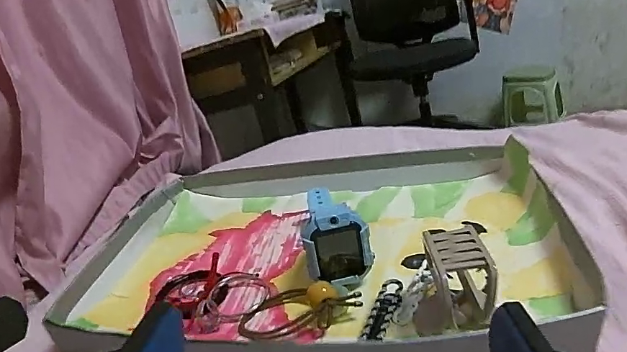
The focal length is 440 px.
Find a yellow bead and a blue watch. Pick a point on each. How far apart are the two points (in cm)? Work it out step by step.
Yellow bead: pixel (319, 293), depth ≈ 25.3 cm
Blue watch: pixel (335, 237), depth ≈ 27.1 cm
Difference across the image ≈ 3.2 cm
Depth difference = 27.1 - 25.3 = 1.8 cm
Straight-line distance = √(difference across the image² + depth difference²) = √(3.2² + 1.8²) = 3.7 cm
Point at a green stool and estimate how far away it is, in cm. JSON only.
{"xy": [530, 94], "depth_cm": 175.0}
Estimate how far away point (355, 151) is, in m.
0.55
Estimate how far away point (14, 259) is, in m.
0.57
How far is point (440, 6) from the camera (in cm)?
173.6
